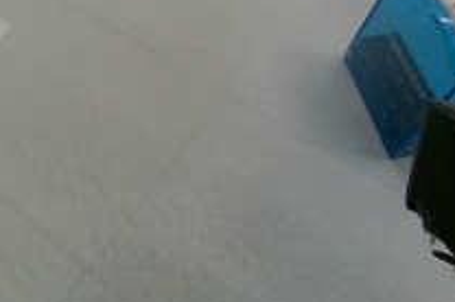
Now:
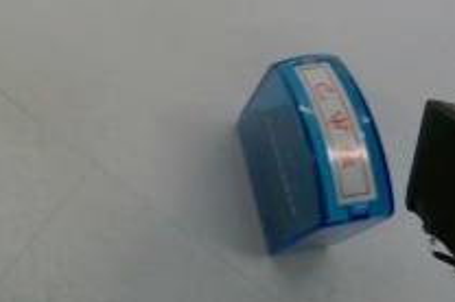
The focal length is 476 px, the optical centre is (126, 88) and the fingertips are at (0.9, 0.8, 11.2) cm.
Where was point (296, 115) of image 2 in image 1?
[420, 11]
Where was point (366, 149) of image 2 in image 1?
out of view
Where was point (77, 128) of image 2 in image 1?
[204, 65]
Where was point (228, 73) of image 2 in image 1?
[330, 19]
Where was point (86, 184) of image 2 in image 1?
[218, 108]
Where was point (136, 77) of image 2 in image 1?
[250, 25]
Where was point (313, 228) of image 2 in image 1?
[448, 94]
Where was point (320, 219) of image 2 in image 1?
out of view
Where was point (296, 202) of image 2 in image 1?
[423, 85]
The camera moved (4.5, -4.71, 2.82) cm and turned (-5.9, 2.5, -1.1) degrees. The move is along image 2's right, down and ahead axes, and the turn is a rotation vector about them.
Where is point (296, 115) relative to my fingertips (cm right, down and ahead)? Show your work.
Match in image 1: (420, 11)
Lens distortion: small
Corrected for the turn = (420, 11) rotated by (5.9, -2.5, 1.1) degrees = (400, -32)
Shift in y = -32 - 115 = -147 px
Pixels from centre = -32 - 88 = -120 px
Depth = (focal length * move down - pixels from centre * move ahead) / shift = (476 * (-4.71) - (-120) * 2.82) / (-147) = (-2241.96 - (-338.4)) / (-147) = -1903.56 / (-147) = 12.9 cm
Right of the camera = (x - centre x) * depth / focal length = (296 - 126) * 12.9 / 476 = 4.6 cm
Down from the camera = (y - centre y) * depth / focal length = (115 - 88) * 12.9 / 476 = 0.7 cm
From the fingertips = (right, down, depth) - fingertips = (4.6, 0.7, 12.9) - (0.9, 0.8, 11.2) = (3.7, -0.1, 1.7) cm
Would the fingertips close on that exact spot? no
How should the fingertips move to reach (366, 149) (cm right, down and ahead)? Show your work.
Match in image 1: out of view, so can't triangulate
Depth ≈ 11.8 cm
Right of the camera = (x - centre x) * depth / focal length = (366 - 126) * 11.8 / 476 = 5.9 cm
Down from the camera = (y - centre y) * depth / focal length = (149 - 88) * 11.8 / 476 = 1.5 cm
From the fingertips = (right, down, depth) - fingertips = (5.9, 1.5, 11.8) - (0.9, 0.8, 11.2) = (5.0, 0.7, 0.6) cm
Would the fingertips close on that exact spot? no
